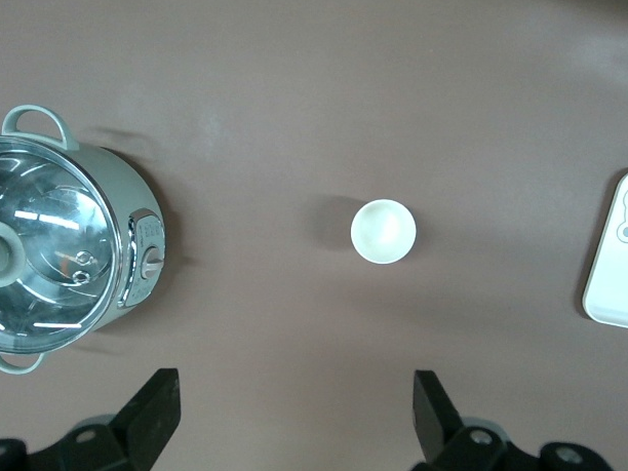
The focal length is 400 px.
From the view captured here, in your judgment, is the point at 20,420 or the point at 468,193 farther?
the point at 20,420

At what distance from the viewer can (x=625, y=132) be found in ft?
1.73

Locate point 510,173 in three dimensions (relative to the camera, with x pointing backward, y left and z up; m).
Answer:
(-0.540, -0.270, 0.084)

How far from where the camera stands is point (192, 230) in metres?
0.56

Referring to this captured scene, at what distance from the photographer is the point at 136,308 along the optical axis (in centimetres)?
58.1

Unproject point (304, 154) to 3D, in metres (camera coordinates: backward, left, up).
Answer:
(-0.546, 0.013, 0.110)

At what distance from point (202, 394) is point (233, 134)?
1.259 ft

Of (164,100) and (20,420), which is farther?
(20,420)

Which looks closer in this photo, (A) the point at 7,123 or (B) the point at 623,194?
(A) the point at 7,123

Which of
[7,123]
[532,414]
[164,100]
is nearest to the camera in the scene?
[7,123]

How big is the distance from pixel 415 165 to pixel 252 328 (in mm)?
326

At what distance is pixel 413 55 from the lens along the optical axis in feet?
1.72

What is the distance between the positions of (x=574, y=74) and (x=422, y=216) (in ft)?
0.89

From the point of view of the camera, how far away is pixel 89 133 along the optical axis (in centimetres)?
55.1

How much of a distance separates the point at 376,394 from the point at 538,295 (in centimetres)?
27.6

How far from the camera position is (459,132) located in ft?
1.75

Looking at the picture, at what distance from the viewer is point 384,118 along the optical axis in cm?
53.6

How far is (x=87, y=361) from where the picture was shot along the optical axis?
1.950 ft

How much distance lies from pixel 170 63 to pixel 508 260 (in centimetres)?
53.7

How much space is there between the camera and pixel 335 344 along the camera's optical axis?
57.9 cm

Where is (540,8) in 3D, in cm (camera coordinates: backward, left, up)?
(-51.2, -29.5, 29.5)

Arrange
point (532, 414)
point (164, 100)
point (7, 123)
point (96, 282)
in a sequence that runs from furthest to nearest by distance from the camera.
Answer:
point (532, 414), point (164, 100), point (96, 282), point (7, 123)

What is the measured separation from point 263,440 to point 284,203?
363mm
